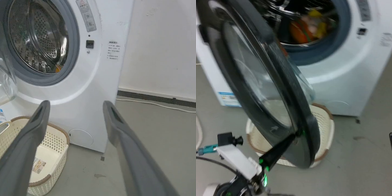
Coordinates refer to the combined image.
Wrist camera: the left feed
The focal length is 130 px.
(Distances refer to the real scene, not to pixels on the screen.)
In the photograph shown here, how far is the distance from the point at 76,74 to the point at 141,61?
0.594 meters

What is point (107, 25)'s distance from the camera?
0.332 m

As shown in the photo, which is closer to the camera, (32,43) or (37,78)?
(37,78)

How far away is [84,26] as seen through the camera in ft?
1.175

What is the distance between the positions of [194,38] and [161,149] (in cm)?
61.5

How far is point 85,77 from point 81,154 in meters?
0.381

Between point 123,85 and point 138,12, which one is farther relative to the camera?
point 123,85

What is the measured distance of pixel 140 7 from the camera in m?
0.751

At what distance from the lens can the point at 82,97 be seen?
46.1 centimetres

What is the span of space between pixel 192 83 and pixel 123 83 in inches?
16.23

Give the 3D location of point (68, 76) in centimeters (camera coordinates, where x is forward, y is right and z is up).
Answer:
(44.8, -10.2, 7.5)

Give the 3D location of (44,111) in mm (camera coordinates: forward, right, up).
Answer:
(91, -38, -10)

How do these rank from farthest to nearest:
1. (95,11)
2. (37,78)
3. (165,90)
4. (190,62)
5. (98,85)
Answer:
(165,90)
(190,62)
(37,78)
(98,85)
(95,11)

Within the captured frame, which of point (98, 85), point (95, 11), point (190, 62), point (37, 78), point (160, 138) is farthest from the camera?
point (190, 62)

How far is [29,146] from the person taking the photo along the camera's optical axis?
67 millimetres

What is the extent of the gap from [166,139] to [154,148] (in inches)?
4.09

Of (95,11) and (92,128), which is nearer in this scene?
(95,11)

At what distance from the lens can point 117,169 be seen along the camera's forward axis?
588mm

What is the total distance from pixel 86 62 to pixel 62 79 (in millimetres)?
114

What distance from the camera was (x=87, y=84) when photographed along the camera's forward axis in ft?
1.427

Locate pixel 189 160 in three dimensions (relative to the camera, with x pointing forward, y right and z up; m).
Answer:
(0.666, 0.406, -0.282)

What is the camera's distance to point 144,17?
0.774m

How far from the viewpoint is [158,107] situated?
98.3 cm
